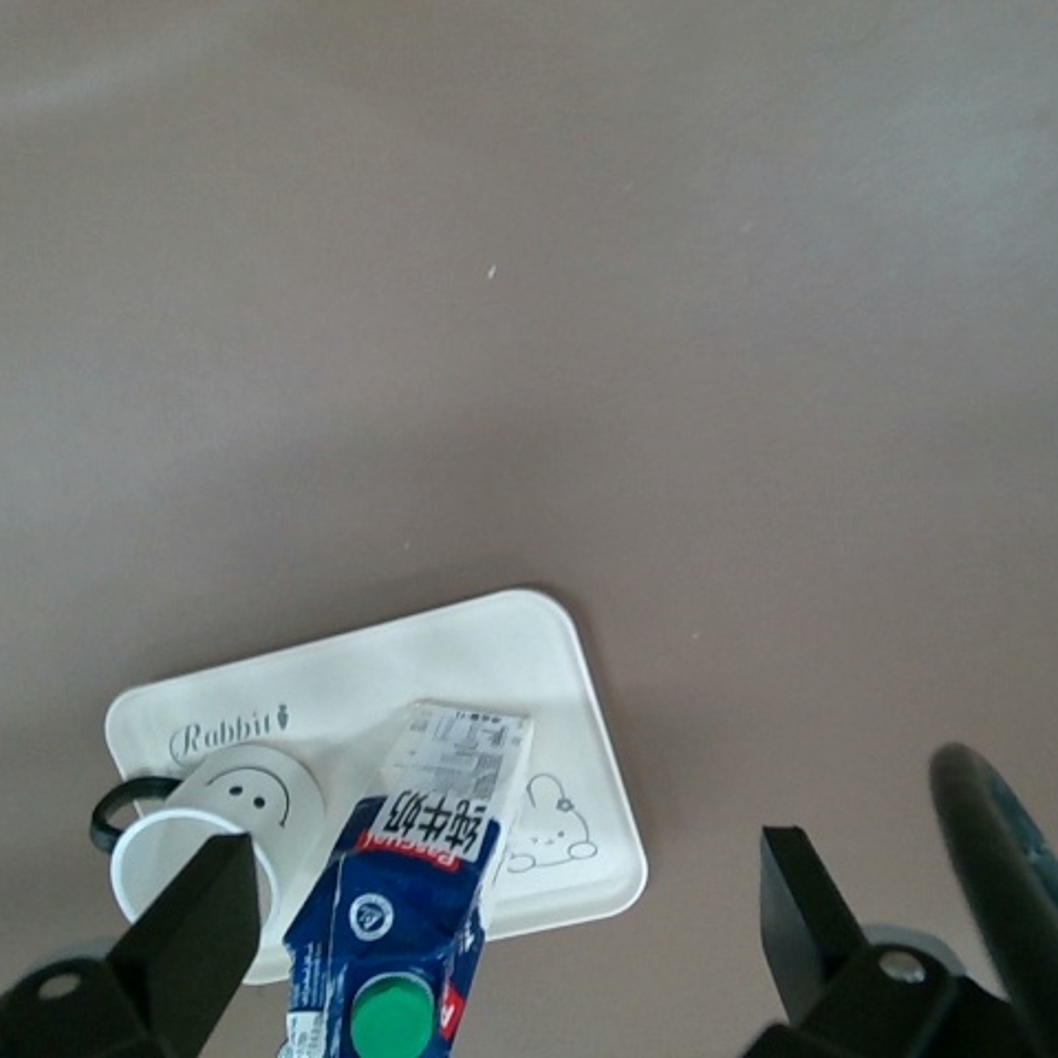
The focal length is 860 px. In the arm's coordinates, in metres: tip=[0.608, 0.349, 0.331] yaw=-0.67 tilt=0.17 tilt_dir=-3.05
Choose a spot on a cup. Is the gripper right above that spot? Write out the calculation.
Cup: pixel (254, 792)
Spot straight below the gripper: (611, 503)
Offset right in the image ≈ -0.200 m
Offset up in the image ≈ -0.158 m
Image right, in the arm's axes = (cos(yaw), sin(yaw)) = (cos(-0.67), sin(-0.67)) = (0.784, -0.621)
Image up, in the arm's axes = (-sin(yaw), cos(yaw)) = (0.621, 0.784)
Move = offset right · image right + offset up · image up = -0.200 · (0.784, -0.621) + (-0.158) · (0.621, 0.784) = (-0.255, 0.000) m
New position = tip + move = (0.608, 0.349) + (-0.255, 0.000) = (0.353, 0.349) m
Distance to move = √((-0.255)² + 0.000²) = 0.255 m
Lined up (within 0.02 m)? 0.255 ≥ 0.02, so no
